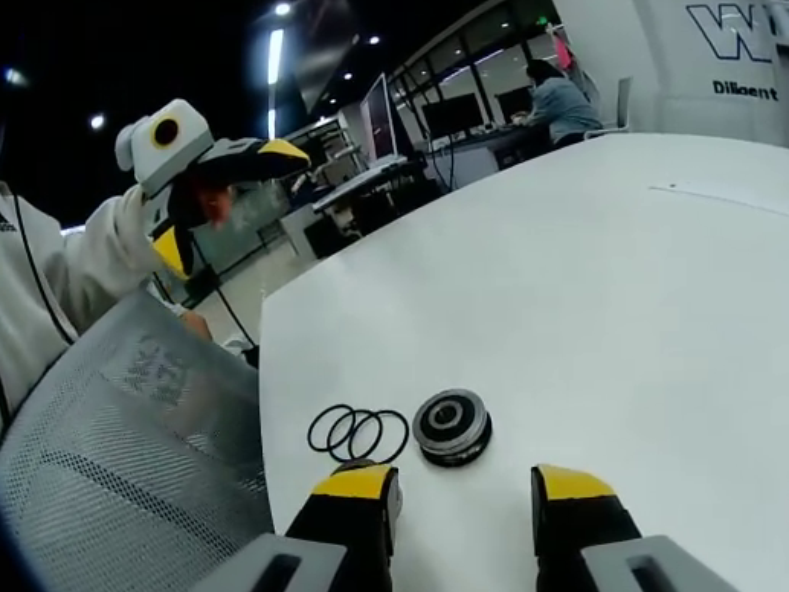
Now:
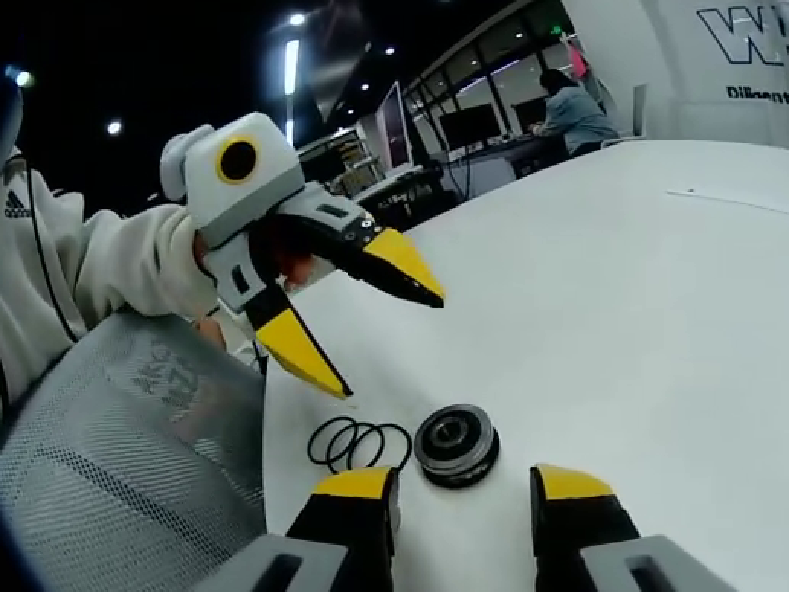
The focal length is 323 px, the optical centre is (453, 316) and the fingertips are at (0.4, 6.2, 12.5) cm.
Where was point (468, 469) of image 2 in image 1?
[463, 449]
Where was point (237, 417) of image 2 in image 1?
[229, 409]
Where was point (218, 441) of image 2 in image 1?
[213, 435]
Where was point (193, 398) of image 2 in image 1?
[181, 394]
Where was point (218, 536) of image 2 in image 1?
[223, 527]
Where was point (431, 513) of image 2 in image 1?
[429, 492]
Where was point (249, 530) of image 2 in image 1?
[251, 519]
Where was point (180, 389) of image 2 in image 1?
[169, 386]
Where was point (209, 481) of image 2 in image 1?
[209, 475]
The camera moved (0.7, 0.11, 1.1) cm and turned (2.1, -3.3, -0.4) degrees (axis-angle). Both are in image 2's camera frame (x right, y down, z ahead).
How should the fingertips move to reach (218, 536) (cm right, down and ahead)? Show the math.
Match in image 1: (223, 527)
Lens distortion: too large to triangulate
Depth by eye ≈ 13.4 cm
Right of the camera ≈ -15.8 cm
Down from the camera ≈ 14.8 cm
From the fingertips = (right, down, depth) − fingertips = (-15.8, 14.8, 13.4) − (0.4, 6.2, 12.5) = (-16.2, 8.6, 0.9) cm
If I closed now, would that point be between the fingertips? no
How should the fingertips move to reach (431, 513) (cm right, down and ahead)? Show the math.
Match in image 1: (429, 492)
Lens distortion: too large to triangulate
Depth by eye ≈ 13.5 cm
Right of the camera ≈ -1.1 cm
Down from the camera ≈ 9.5 cm
From the fingertips = (right, down, depth) − fingertips = (-1.1, 9.5, 13.5) − (0.4, 6.2, 12.5) = (-1.5, 3.3, 1.0) cm
If I closed now, would that point be between the fingertips? no
